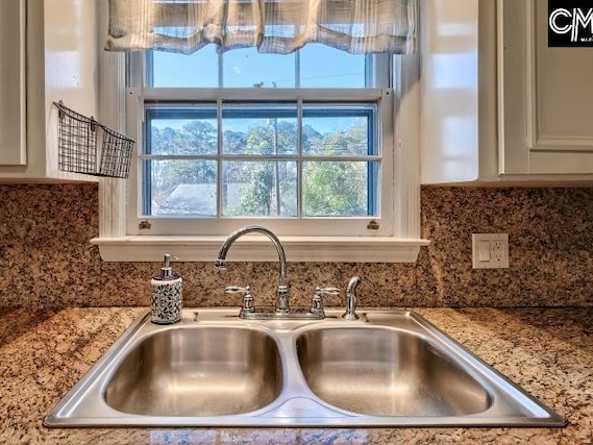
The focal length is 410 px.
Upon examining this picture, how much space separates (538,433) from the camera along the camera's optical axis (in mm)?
609

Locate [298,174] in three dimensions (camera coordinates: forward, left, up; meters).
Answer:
(1.41, -0.01, 0.16)

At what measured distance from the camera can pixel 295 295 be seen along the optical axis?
1.30m

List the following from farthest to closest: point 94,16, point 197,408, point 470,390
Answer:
point 94,16
point 197,408
point 470,390

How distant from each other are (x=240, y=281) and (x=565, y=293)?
105 cm

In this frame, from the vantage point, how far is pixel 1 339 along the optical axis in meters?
1.02

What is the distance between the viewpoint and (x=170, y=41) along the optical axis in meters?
1.24

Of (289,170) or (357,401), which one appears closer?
(357,401)

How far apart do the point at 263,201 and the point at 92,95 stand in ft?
2.02

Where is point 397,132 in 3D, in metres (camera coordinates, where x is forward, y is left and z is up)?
(1.35, -0.34, 0.30)

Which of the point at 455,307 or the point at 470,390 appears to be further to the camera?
the point at 455,307

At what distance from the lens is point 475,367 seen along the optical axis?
86 centimetres

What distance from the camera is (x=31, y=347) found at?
964mm

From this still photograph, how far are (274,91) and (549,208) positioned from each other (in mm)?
979

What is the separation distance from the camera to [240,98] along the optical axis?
140 centimetres

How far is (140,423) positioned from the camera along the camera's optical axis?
24.8 inches

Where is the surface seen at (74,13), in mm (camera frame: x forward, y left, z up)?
(1129, 606, 573)

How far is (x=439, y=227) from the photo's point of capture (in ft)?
4.29

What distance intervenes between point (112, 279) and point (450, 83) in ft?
3.80

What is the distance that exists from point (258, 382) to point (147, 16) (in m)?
1.11

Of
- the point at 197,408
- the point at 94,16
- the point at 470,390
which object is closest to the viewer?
the point at 470,390

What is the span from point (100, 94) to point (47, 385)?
2.93 feet

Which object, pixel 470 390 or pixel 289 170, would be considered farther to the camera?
pixel 289 170
